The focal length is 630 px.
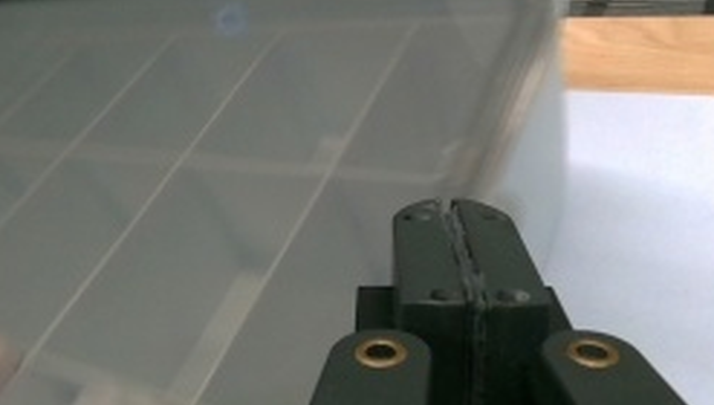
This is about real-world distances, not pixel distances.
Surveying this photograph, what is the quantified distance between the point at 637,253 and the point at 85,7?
0.277 m

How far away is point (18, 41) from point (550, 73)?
0.274 meters

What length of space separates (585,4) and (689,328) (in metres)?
1.478

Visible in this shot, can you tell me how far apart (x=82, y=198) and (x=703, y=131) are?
0.752 ft

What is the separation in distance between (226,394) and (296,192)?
0.067 metres

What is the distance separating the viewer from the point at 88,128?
26.0cm

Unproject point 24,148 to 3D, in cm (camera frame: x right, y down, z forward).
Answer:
(-13.5, -2.2, 26.6)

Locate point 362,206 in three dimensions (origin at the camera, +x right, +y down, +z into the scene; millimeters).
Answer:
(2, 1, 181)

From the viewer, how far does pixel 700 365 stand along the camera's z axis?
0.170 meters

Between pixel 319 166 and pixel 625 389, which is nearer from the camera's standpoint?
pixel 625 389

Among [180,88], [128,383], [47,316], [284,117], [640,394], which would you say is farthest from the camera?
[180,88]

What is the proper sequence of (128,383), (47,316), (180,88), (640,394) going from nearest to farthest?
(640,394) → (128,383) → (47,316) → (180,88)

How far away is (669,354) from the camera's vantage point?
6.90 inches

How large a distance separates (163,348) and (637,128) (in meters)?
0.189

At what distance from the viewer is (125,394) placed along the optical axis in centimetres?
16.3

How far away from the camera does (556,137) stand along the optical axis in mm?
193

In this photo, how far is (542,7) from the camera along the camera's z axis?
18.0 cm

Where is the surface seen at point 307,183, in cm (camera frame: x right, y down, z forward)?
(-1.5, -0.6, 19.6)

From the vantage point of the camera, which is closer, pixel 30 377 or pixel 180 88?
pixel 30 377

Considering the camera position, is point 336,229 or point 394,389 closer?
point 394,389

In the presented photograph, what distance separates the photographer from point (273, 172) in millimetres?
205

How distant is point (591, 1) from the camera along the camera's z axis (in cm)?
149.0

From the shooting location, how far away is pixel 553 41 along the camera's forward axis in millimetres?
170
